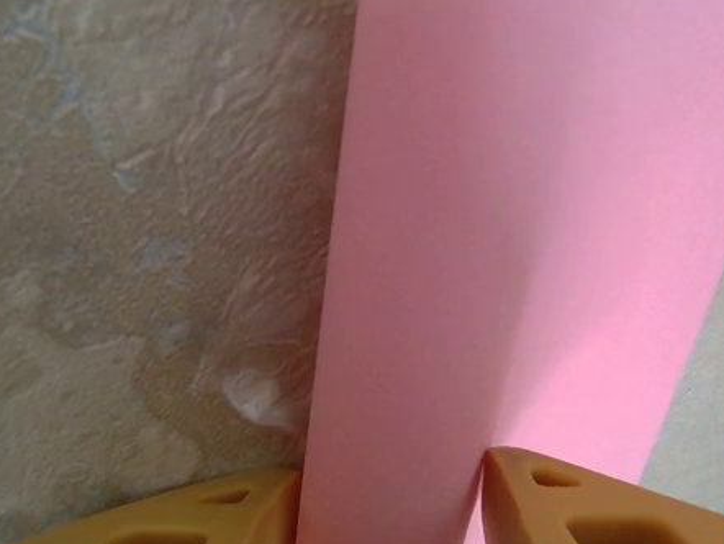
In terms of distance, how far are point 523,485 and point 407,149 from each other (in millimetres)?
43

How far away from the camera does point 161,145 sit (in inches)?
2.49

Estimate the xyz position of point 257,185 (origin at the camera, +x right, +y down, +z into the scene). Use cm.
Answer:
(-1.1, -0.9, 7.0)

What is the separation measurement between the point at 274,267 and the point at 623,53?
5.3 centimetres

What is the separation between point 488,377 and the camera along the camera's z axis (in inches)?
3.56

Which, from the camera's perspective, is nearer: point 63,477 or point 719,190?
point 63,477

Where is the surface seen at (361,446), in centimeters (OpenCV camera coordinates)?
(0.0, 2.2, 8.2)

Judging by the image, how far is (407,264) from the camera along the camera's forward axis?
7.5cm

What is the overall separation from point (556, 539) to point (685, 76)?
6.6 centimetres

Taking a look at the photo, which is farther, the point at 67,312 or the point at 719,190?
the point at 719,190

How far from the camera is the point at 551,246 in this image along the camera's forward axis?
89 mm

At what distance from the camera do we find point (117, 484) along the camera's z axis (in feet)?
0.259

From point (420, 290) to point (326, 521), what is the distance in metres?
0.034

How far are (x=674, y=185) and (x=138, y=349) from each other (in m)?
0.082

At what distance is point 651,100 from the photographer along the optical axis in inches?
3.45

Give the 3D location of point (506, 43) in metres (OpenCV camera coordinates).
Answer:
(0.017, -0.026, 0.071)

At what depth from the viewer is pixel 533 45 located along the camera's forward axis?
73 millimetres

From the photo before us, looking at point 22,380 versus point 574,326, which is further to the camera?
point 574,326

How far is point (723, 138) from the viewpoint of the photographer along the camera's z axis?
0.100 m

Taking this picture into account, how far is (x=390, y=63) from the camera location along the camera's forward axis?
6.5cm
